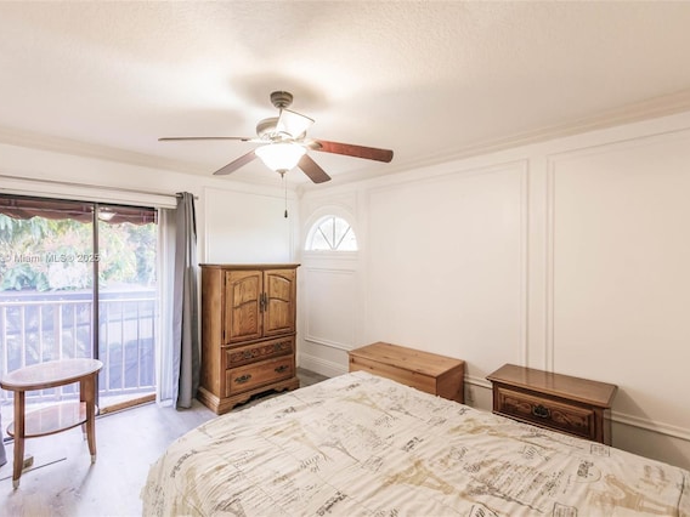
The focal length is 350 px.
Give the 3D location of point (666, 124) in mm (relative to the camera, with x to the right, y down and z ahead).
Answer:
(1975, -827, 2213)

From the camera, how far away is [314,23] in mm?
1397

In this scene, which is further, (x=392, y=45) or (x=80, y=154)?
(x=80, y=154)

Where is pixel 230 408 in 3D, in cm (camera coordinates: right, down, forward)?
(-111, 144, 330)

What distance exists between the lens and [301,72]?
176 cm

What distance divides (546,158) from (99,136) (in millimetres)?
3438

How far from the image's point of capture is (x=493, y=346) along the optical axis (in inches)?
116

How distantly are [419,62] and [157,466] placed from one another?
7.57 ft

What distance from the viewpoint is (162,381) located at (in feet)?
11.2

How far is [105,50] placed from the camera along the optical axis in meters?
1.53

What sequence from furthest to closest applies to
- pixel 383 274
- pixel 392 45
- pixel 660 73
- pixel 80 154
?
pixel 383 274
pixel 80 154
pixel 660 73
pixel 392 45

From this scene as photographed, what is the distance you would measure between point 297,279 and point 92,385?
222 cm

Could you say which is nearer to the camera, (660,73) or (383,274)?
(660,73)

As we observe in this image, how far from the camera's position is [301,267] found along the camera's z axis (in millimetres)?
4552

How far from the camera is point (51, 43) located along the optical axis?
4.83ft

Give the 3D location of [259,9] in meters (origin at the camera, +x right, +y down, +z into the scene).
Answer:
(-0.33, -0.94, 1.30)

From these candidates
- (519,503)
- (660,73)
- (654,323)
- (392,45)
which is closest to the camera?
(519,503)

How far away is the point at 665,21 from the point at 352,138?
70.5 inches

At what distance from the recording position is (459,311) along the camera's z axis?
3.15m

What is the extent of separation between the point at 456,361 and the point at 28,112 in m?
3.68

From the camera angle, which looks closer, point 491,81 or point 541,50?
point 541,50

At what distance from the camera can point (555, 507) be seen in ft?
4.14

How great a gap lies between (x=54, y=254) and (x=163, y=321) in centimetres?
109
